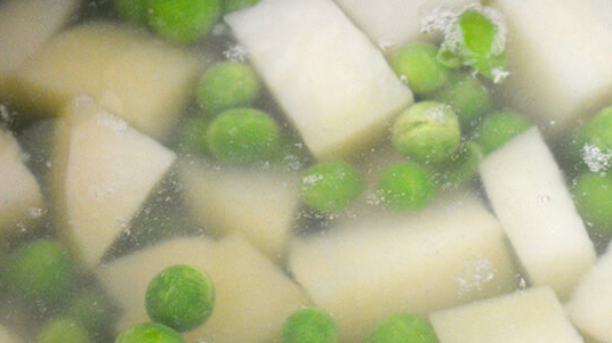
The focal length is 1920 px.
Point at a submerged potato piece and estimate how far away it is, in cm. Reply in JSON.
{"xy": [403, 262], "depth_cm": 25.0}
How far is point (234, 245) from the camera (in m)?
0.252
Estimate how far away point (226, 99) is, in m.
0.262
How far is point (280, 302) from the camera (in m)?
0.247
